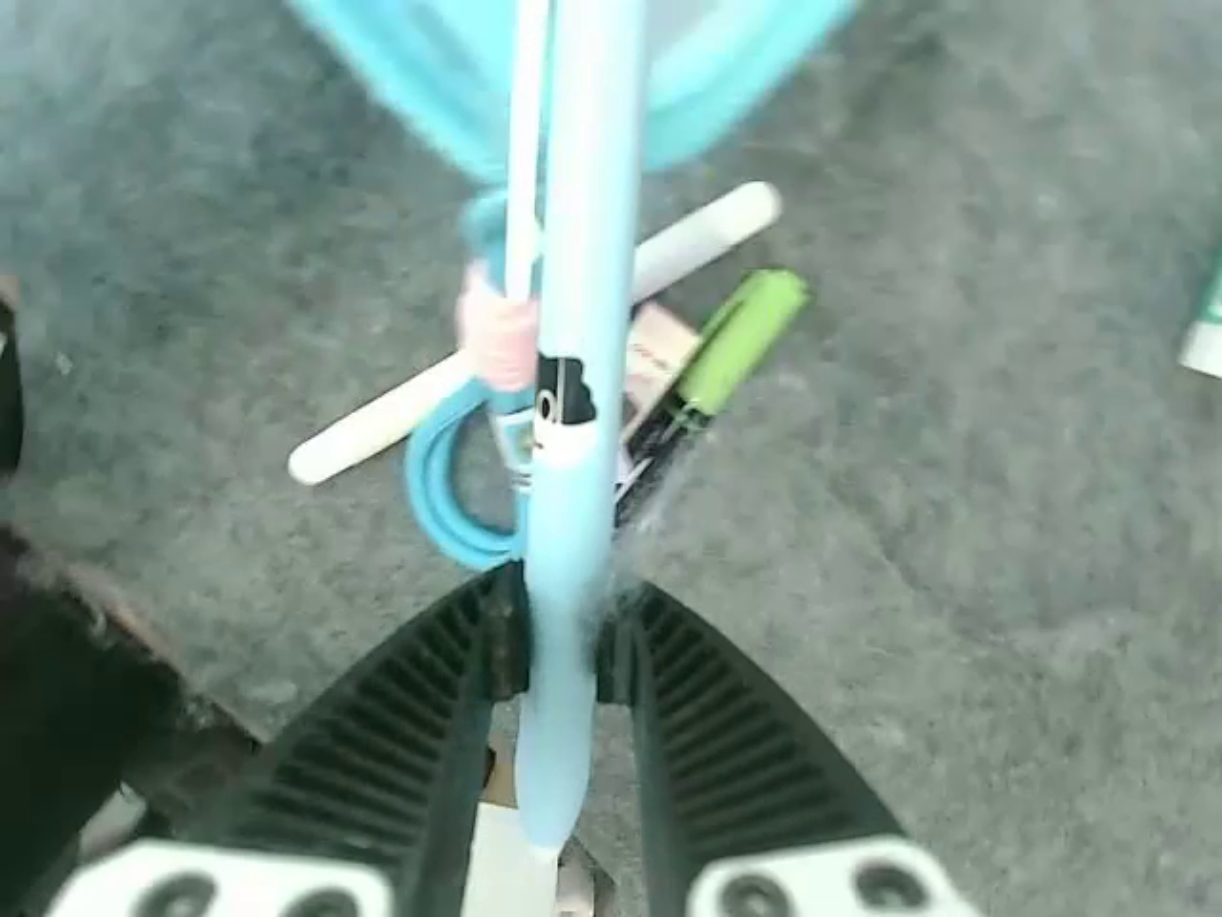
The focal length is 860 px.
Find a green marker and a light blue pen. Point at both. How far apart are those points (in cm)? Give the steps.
Green marker: pixel (739, 333), depth ≈ 21.7 cm
Light blue pen: pixel (596, 77), depth ≈ 10.3 cm
Difference across the image ≈ 3.5 cm
Depth difference = 21.7 − 10.3 = 11.4 cm
Total distance = √(difference across the image² + depth difference²) = √(3.5² + 11.4²) = 11.9 cm
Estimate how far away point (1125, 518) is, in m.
0.25
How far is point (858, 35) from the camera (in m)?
0.21
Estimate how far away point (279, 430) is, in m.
0.23
